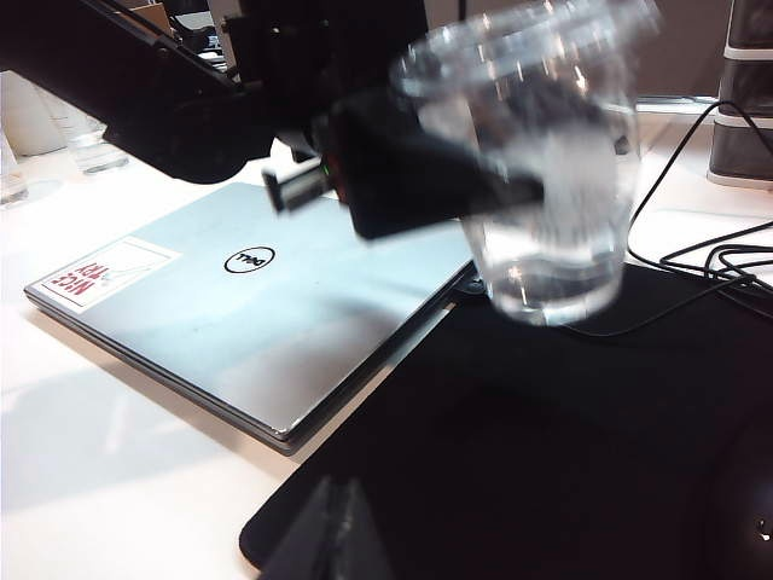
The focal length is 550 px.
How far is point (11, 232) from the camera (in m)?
0.627
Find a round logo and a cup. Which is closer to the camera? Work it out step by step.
Round logo: pixel (248, 260), depth ≈ 43.2 cm
Cup: pixel (527, 85), depth ≈ 18.9 cm
Compare the depths: 18.9 < 43.2
Answer: cup
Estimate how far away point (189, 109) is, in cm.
28.5
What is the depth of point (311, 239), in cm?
44.6
